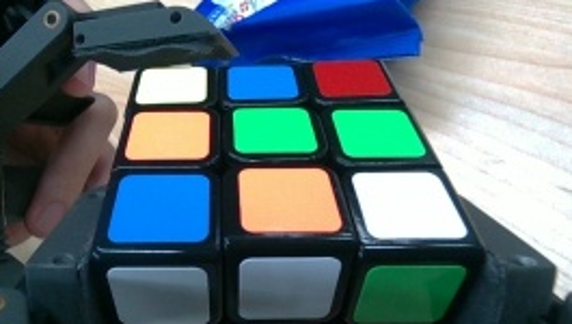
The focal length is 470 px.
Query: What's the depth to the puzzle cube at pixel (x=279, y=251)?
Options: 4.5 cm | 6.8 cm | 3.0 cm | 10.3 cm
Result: 6.8 cm
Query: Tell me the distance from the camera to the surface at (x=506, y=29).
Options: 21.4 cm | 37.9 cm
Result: 21.4 cm
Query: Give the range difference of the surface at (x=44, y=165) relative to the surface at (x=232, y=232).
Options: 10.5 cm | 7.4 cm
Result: 10.5 cm
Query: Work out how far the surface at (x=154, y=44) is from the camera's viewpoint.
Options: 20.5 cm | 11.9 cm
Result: 11.9 cm
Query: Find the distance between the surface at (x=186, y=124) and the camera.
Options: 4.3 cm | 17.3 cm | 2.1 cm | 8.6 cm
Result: 8.6 cm
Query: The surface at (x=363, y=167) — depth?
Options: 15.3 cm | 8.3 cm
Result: 8.3 cm
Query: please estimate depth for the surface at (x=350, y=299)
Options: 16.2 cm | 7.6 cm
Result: 7.6 cm
